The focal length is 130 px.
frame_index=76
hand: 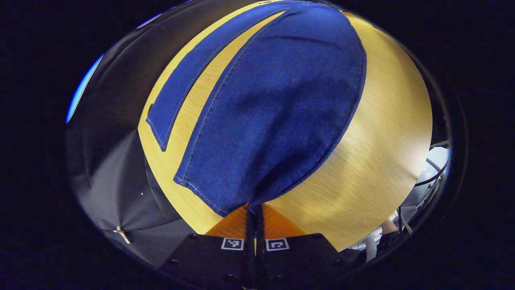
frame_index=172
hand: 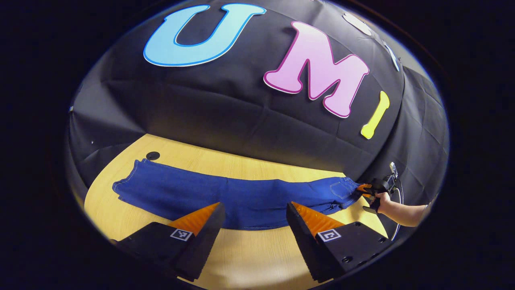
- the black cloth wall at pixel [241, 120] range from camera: 39.8 cm.
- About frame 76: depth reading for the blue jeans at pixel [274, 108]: 13.2 cm.
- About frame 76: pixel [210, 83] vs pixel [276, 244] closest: Pixel [276, 244].
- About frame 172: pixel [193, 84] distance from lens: 28.3 cm.
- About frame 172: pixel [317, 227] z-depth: 8.2 cm.
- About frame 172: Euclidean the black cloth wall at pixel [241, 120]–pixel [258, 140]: 11.6 cm.
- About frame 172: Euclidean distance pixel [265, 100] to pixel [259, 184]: 30.7 cm.
